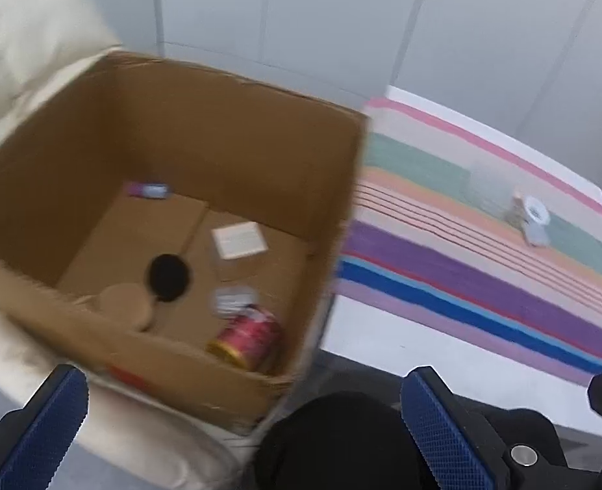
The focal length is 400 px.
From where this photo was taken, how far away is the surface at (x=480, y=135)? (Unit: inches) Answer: 27.4 inches.
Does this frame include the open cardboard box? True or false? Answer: True.
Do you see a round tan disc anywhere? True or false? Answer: True.
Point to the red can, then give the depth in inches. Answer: (x=246, y=337), 15.4 inches
